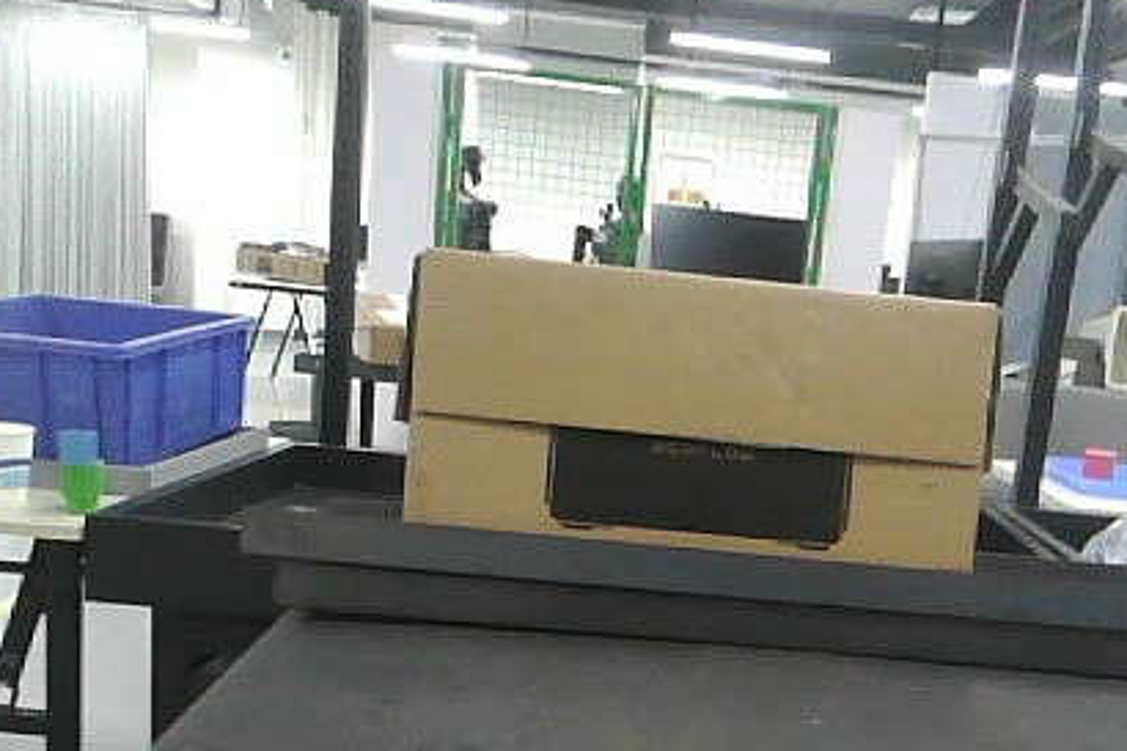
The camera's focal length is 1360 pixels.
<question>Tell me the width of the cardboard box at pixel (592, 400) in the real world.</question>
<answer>0.21 meters</answer>
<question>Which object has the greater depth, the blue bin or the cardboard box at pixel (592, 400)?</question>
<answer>the blue bin</answer>
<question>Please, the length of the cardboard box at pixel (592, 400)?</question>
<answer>0.45 meters</answer>
